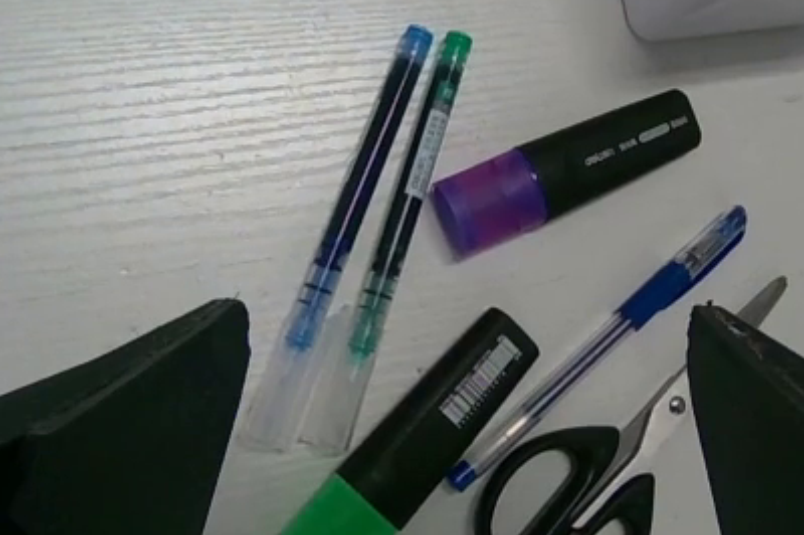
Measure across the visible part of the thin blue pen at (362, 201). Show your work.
Real size ~ 14.2 cm
Edge pixels: (260, 448), (431, 35)
Size in pixels = sqrt((431 - 260)**2 + (448 - 35)**2) = 447 px
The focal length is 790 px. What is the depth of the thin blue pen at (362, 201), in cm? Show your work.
Distance = focal length * real size / size in pixels = 790 * 14.2 / 447 = 25.1 cm
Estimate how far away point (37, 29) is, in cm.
22.4
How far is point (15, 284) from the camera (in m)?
0.217
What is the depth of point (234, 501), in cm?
23.4
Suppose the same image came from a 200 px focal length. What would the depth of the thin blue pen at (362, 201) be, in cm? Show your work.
Distance = focal length * real size / size in pixels = 200 * 14.2 / 447 = 6.4 cm
